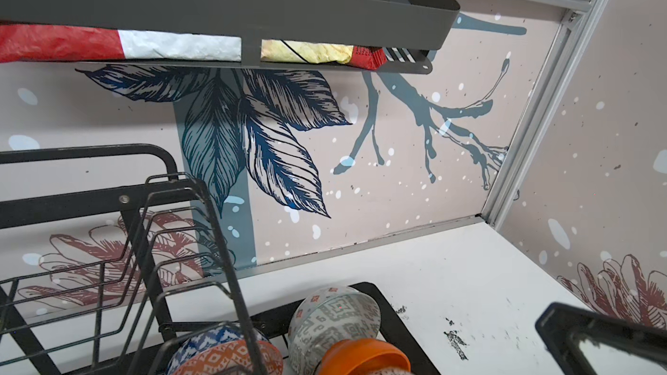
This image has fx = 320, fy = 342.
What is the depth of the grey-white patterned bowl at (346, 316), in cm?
36.1
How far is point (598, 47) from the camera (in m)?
0.551
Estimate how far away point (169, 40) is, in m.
0.224
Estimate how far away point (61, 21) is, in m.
0.193
